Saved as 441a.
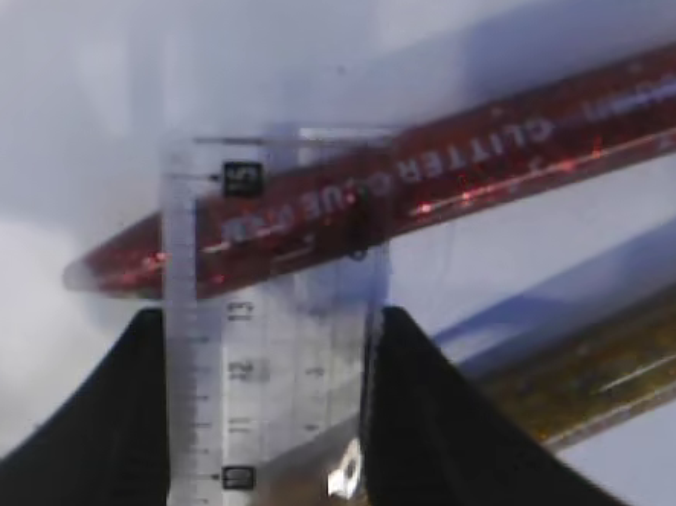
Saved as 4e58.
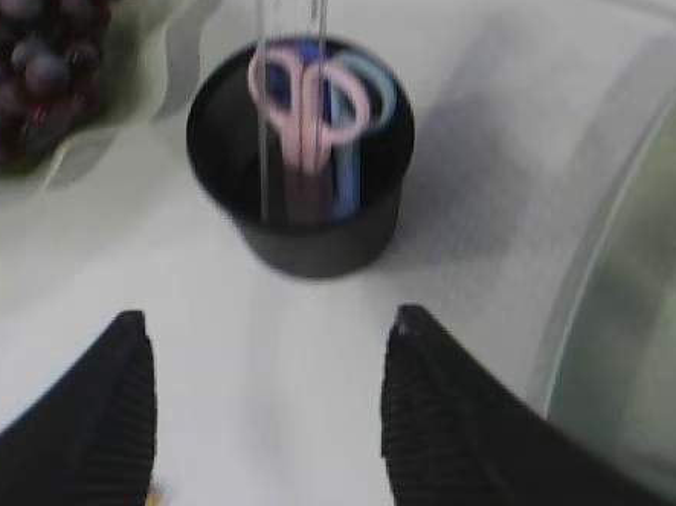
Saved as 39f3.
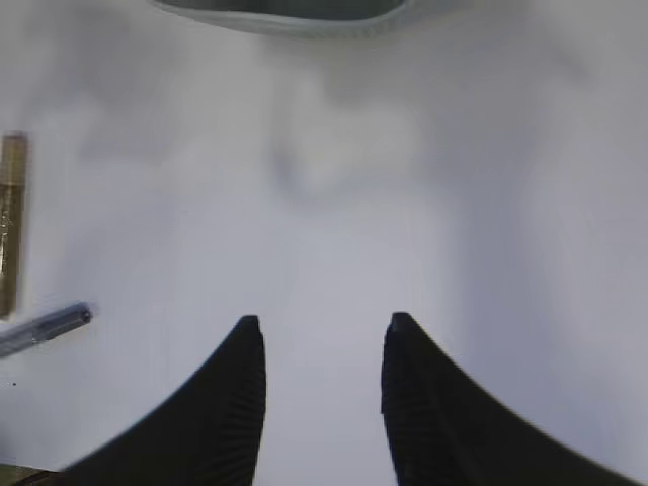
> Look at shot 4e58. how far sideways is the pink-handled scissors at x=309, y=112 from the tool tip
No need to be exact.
right: 20 mm
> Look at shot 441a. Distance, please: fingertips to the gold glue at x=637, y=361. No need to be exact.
around 56 mm
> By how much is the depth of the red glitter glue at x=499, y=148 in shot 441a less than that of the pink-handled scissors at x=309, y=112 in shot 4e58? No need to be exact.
187 mm
